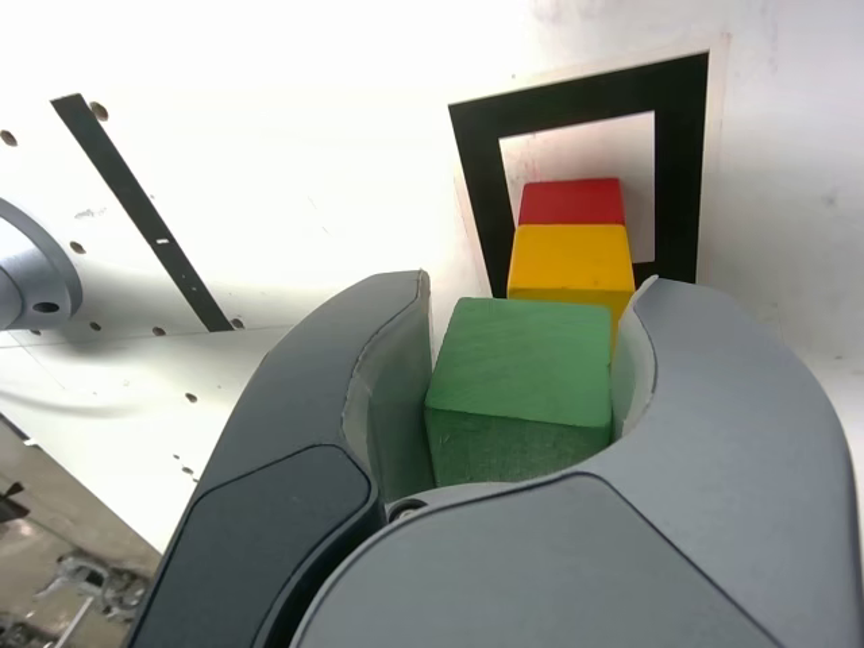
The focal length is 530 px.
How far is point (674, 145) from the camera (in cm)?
21.0
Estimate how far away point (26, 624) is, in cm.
365.9
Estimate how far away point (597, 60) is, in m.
0.196
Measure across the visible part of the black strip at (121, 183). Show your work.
Real size: about 14.8 cm
Opposite edges: (64, 97), (219, 330)
Apparent size = sqrt((219 - 64)^2 + (330 - 97)^2) = 280 px
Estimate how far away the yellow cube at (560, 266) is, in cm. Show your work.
Real size: about 4.0 cm
Opposite edges: (512, 258), (632, 278)
Apparent size = sqrt((632 - 512)^2 + (278 - 258)^2) = 122 px
Depth = focal length * real size / apparent size = 530 * 4.0 / 122 = 17.4 cm
